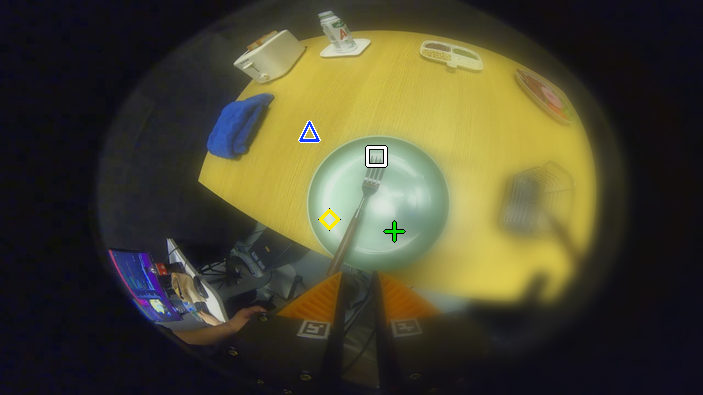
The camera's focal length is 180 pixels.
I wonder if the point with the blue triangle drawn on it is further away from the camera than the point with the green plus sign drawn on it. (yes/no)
Yes
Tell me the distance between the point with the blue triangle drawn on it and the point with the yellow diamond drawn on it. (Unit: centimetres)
20.0 cm
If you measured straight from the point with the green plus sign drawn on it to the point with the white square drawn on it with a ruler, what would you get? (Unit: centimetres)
13.3 cm
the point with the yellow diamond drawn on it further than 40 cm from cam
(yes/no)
No
